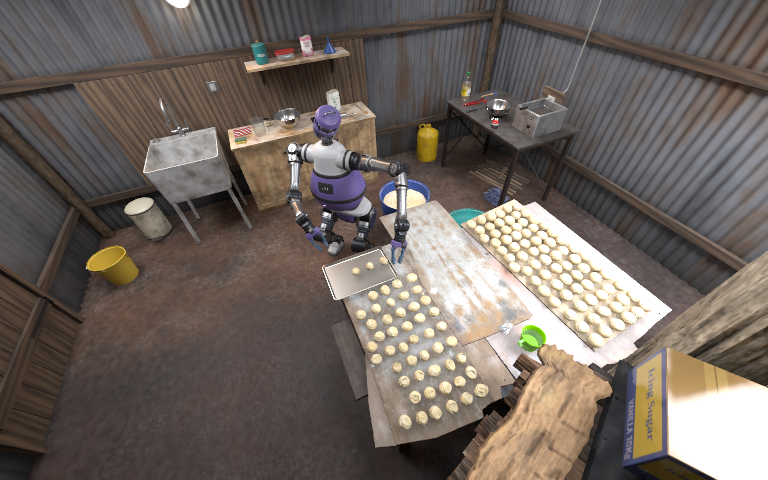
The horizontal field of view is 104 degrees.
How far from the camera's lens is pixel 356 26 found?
2.850 metres

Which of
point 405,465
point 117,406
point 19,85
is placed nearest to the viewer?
point 405,465

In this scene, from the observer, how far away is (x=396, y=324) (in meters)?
1.541

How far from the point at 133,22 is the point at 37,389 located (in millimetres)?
2619

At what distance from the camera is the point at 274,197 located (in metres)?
3.195

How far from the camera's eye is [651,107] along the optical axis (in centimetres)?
231.8

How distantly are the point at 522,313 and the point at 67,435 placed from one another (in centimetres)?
284.6

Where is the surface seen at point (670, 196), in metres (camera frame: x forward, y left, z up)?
(2.393, -2.274, 0.345)

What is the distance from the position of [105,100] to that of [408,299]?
291.0cm

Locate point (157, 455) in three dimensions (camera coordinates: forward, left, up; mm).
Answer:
(1798, 1350, -1285)

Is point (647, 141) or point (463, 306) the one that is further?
point (647, 141)

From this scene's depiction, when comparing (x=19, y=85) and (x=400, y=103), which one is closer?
(x=19, y=85)

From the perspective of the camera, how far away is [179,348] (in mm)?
2257

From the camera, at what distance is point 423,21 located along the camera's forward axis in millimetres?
3025

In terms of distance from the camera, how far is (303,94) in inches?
119.11

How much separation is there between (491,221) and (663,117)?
63.75 inches

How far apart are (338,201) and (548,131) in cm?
193.8

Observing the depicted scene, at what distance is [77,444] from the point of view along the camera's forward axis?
185.3 centimetres

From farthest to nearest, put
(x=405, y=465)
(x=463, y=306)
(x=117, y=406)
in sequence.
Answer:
(x=117, y=406) → (x=405, y=465) → (x=463, y=306)

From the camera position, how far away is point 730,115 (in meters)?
1.948

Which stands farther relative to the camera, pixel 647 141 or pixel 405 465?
pixel 647 141

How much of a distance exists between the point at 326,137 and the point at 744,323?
187.1 centimetres

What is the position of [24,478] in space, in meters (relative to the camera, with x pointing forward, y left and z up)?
(1.732, 2.065, -1.370)
